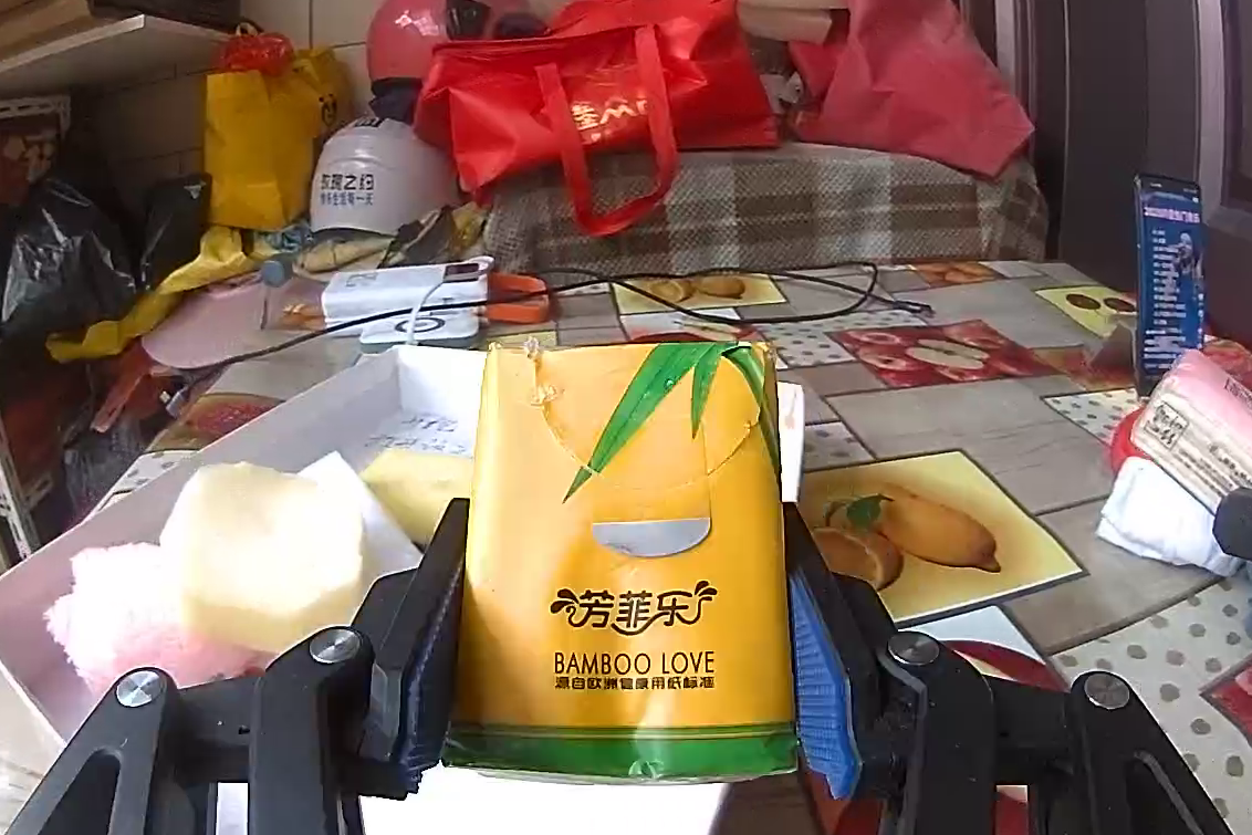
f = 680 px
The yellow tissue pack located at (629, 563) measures 46 mm across.
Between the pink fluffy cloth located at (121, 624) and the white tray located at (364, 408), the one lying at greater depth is the white tray.
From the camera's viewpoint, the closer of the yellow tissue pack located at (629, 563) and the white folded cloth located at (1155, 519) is the yellow tissue pack.
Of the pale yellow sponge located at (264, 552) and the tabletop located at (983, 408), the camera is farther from the tabletop.
